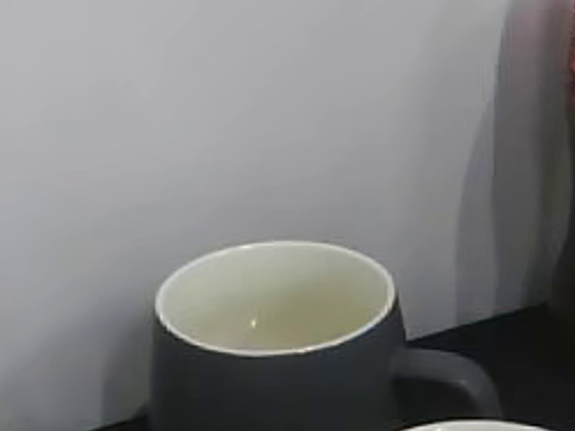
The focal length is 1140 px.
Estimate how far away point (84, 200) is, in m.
0.41
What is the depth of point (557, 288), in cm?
46.4
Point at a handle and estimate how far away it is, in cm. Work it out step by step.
Location: (425, 367)
Edge pixels: (397, 353), (496, 397)
Apparent size = √((496 - 397)² + (397 - 353)²) = 108 px
True size ≈ 3.4 cm
Depth = focal length × true size / apparent size = 1140 × 3.4 / 108 = 35.9 cm
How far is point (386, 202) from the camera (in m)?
0.46
